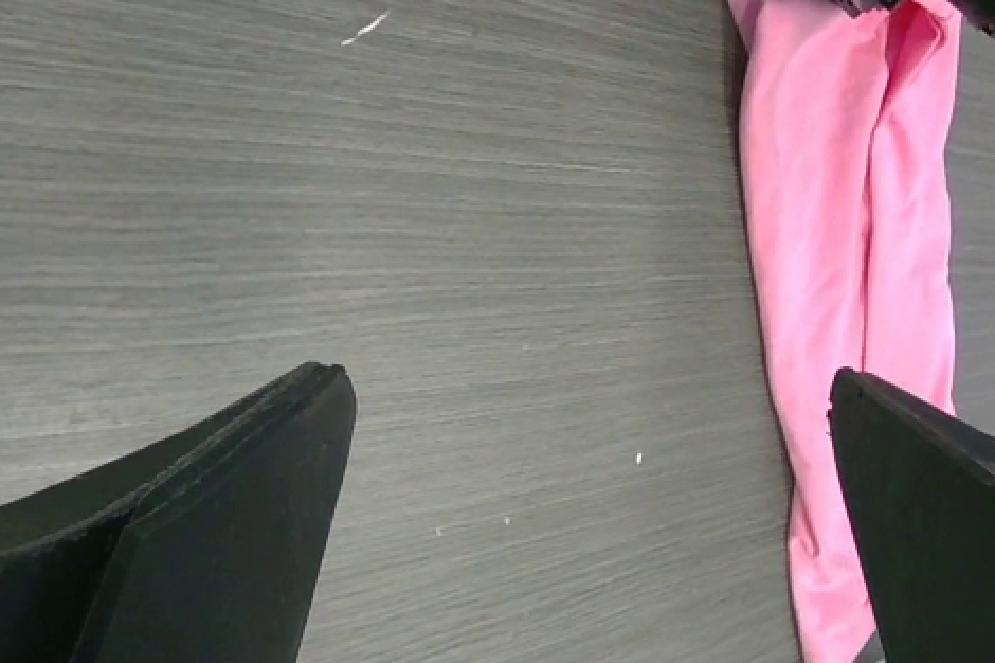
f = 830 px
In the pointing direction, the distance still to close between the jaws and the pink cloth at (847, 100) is 302 millimetres.
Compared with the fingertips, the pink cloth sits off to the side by 145 millimetres to the right.
